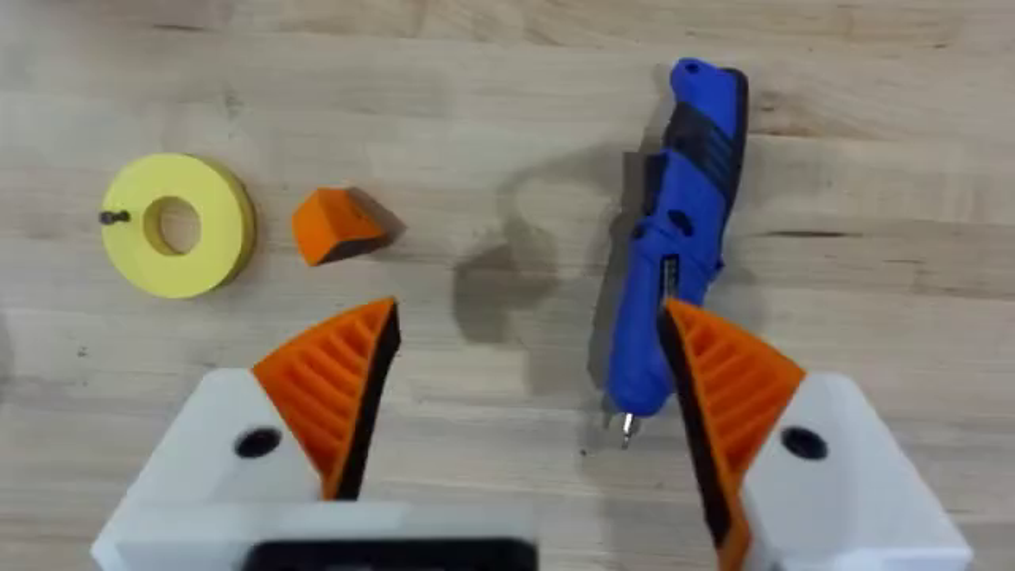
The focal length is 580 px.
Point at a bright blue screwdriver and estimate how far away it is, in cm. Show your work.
Location: (679, 238)
Opposite edges: (643, 417), (713, 65)
Apparent span = √((713 - 643)² + (417 - 65)²) = 359 px
Physical span ≈ 20.1 cm
Distance = focal length × physical span / apparent span = 580 × 20.1 / 359 = 32.5 cm
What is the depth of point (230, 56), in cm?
35.5
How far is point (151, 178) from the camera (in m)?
0.351
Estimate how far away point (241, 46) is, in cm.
35.4
